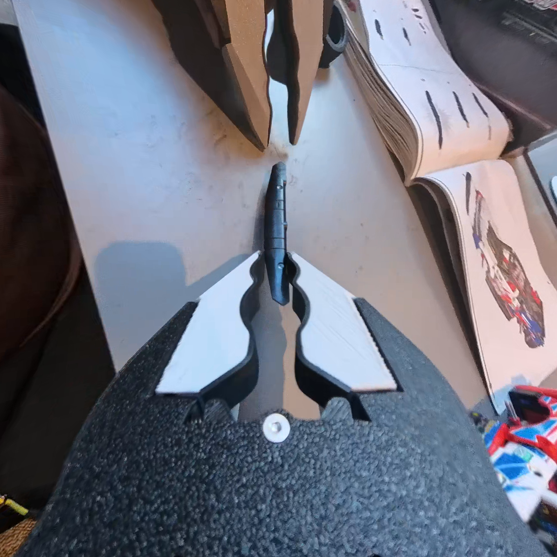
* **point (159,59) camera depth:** 18.0 cm
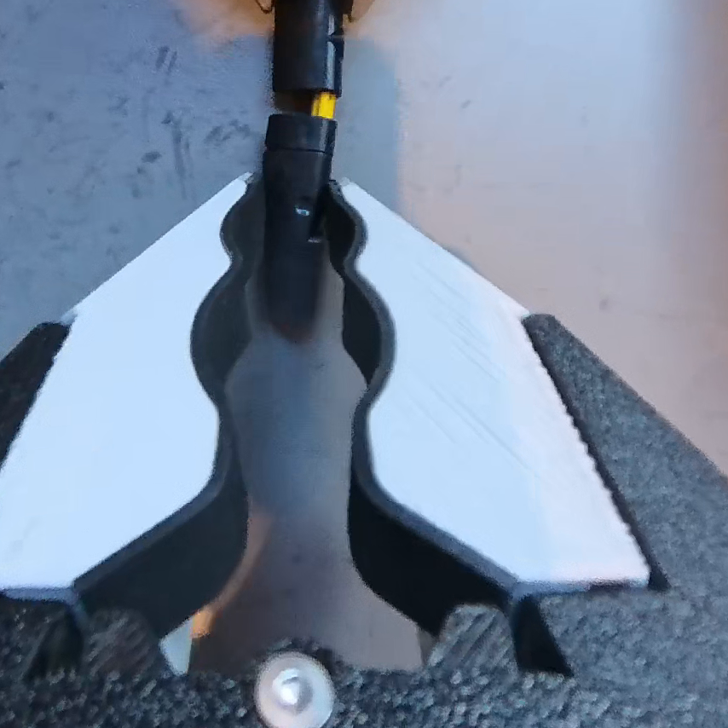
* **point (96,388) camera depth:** 8.3 cm
